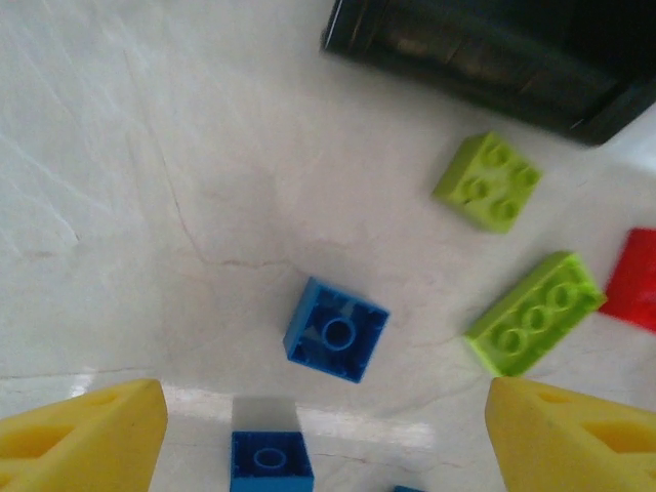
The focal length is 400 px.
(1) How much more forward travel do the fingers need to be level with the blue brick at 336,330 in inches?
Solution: About 2.6 in.
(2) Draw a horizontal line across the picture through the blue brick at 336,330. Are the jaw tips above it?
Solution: No.
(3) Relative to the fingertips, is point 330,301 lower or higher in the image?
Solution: In the image, point 330,301 appears higher than the fingertips.
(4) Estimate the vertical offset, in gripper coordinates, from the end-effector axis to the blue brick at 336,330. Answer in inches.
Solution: The gripper's vertical error to the blue brick at 336,330, expressed in its own frame, is 1.2 in down.
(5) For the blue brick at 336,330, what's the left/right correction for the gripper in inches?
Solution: Roughly 0.2 in right for the blue brick at 336,330.
